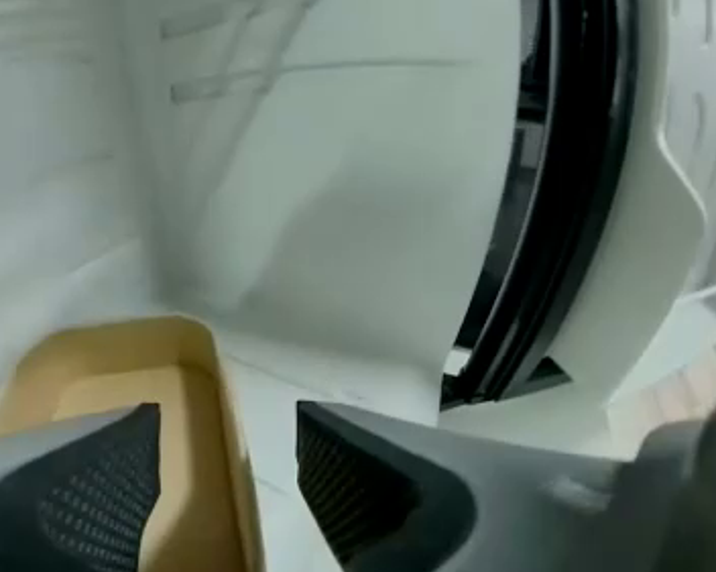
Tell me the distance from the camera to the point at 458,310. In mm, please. Approximately 193mm.
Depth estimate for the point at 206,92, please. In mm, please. Approximately 141mm.
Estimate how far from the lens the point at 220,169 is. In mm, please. Approximately 168mm.
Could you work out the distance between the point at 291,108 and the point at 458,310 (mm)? Approximately 148mm.
